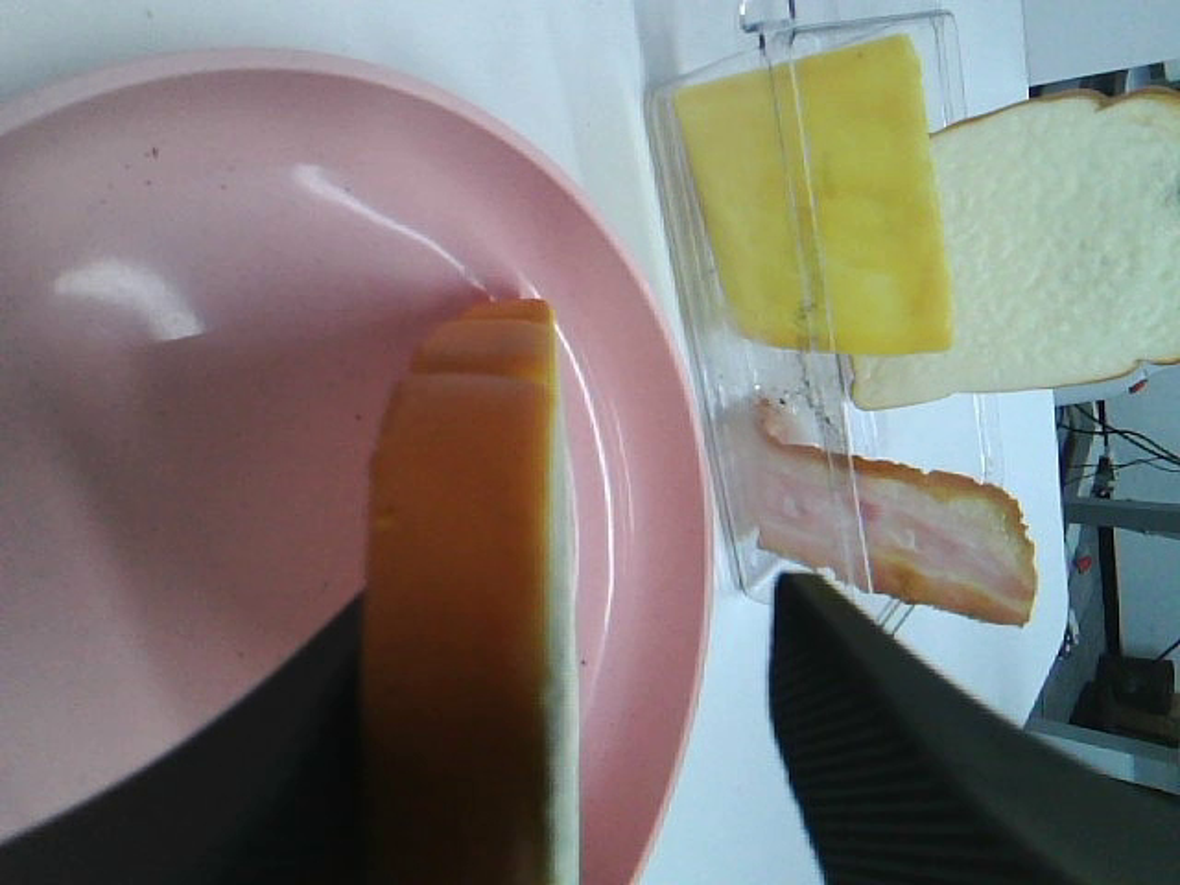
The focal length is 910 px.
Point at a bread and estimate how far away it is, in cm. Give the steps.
Location: (1059, 188)
Opposite edges: (1009, 108), (1022, 388)
Apparent span = √((1022 − 1009)² + (388 − 108)²) = 280 px
True span ≈ 10.0 cm
Distance = focal length × true span ÷ apparent span = 910 × 10.0 ÷ 280 = 32.5 cm
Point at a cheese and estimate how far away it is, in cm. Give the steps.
Location: (841, 271)
Opposite edges: (792, 64), (864, 352)
Apparent span = √((864 − 792)² + (352 − 64)²) = 297 px
True span ≈ 8.0 cm
Distance = focal length × true span ÷ apparent span = 910 × 8.0 ÷ 297 = 24.5 cm
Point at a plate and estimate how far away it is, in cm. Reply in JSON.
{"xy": [240, 231], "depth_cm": 17.0}
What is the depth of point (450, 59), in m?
0.219
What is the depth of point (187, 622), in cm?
16.7
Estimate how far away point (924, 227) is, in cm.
23.3
